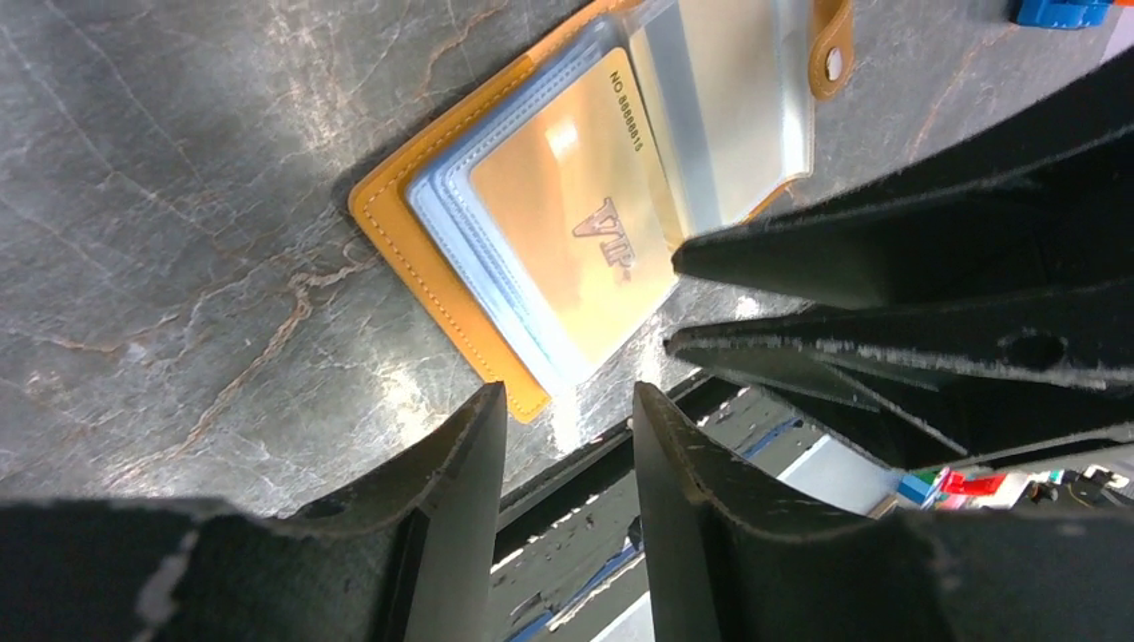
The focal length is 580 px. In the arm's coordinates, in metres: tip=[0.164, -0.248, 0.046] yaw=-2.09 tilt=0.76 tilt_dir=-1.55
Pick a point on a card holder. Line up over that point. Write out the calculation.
Card holder: pixel (384, 213)
Where the gripper would land: (497, 341)
Offset right in the picture ≈ -0.027 m
Offset up in the picture ≈ 0.046 m
Picture right, in the arm's axes = (cos(yaw), sin(yaw)) = (cos(-2.09), sin(-2.09)) = (-0.496, -0.868)
Picture up, in the arm's axes = (-sin(yaw), cos(yaw)) = (0.868, -0.496)
Move = offset right * picture right + offset up * picture up = -0.027 * (-0.496, -0.868) + 0.046 * (0.868, -0.496) = (0.053, 0.001) m
New position = tip + move = (0.164, -0.248) + (0.053, 0.001) = (0.217, -0.247) m
Distance to move = sqrt(0.053^2 + 0.001^2) = 0.053 m
Lined up already (within 0.02 m)? 0.053 >= 0.02, so no
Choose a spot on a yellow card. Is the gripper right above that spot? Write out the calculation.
Yellow card: pixel (569, 183)
Where the gripper would land: (497, 341)
Offset right in the picture ≈ 0.023 m
Offset up in the picture ≈ 0.045 m
Picture right, in the arm's axes = (cos(yaw), sin(yaw)) = (cos(-2.09), sin(-2.09)) = (-0.496, -0.868)
Picture up, in the arm's axes = (-sin(yaw), cos(yaw)) = (0.868, -0.496)
Move = offset right * picture right + offset up * picture up = 0.023 * (-0.496, -0.868) + 0.045 * (0.868, -0.496) = (0.028, -0.042) m
New position = tip + move = (0.164, -0.248) + (0.028, -0.042) = (0.192, -0.290) m
Distance to move = sqrt(0.028^2 + (-0.042)^2) = 0.050 m
Lined up (within 0.02 m)? 0.050 >= 0.02, so no
